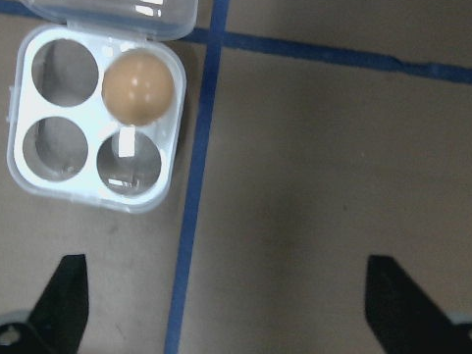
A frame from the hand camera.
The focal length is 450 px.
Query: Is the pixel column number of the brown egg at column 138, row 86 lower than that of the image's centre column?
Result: Yes.
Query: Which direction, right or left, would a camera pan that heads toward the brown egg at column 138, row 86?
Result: Left.
